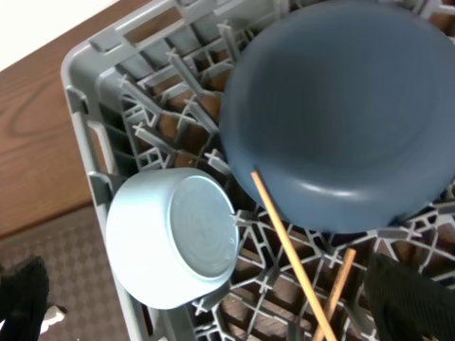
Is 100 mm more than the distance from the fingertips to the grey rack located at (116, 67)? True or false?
false
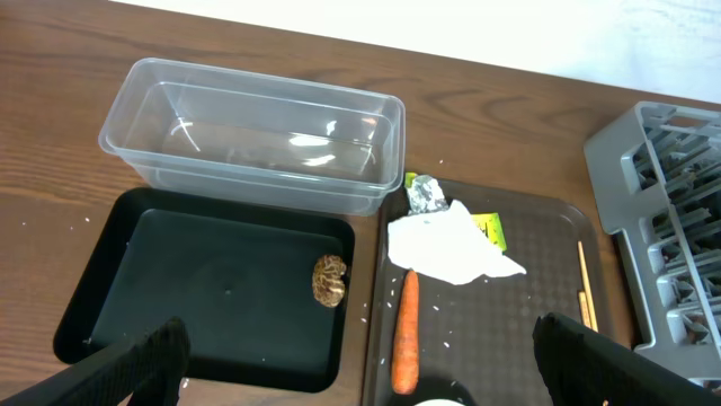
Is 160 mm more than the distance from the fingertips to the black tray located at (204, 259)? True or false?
false
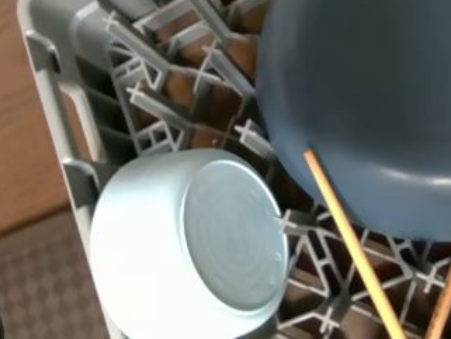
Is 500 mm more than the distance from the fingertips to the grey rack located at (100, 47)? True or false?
true
